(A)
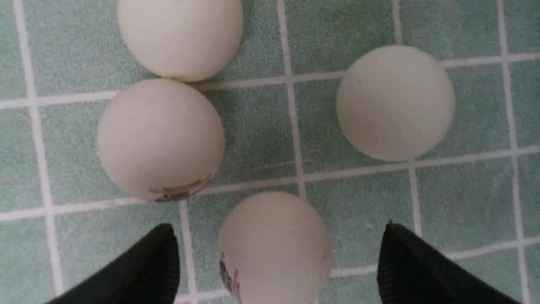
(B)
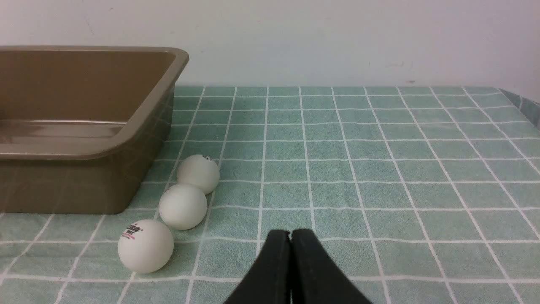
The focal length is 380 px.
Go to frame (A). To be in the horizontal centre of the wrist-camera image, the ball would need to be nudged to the left.
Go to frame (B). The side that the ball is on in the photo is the left.
